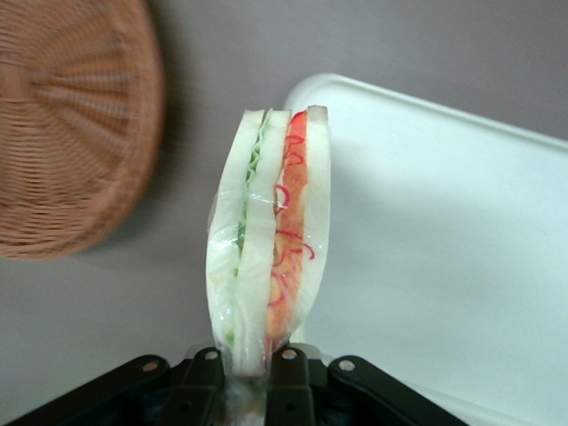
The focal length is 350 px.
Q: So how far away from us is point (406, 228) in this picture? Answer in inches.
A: 11 in
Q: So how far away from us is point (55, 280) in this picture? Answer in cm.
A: 36 cm
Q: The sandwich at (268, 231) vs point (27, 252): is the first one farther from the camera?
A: No
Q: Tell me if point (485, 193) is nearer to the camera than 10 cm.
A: No
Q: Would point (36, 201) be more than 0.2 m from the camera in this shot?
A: Yes
